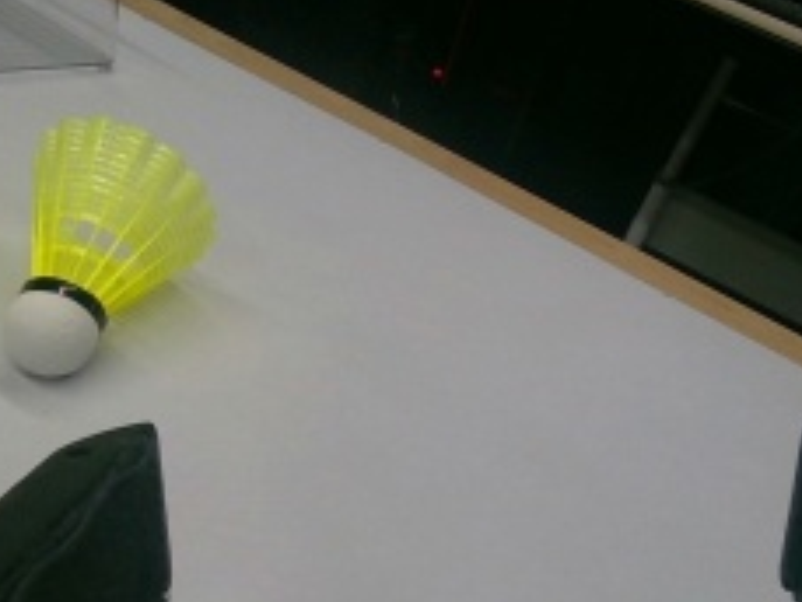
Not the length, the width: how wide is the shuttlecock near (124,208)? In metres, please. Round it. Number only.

0.05

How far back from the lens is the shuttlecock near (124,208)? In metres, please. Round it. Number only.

0.25

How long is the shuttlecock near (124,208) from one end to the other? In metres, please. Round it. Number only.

0.07

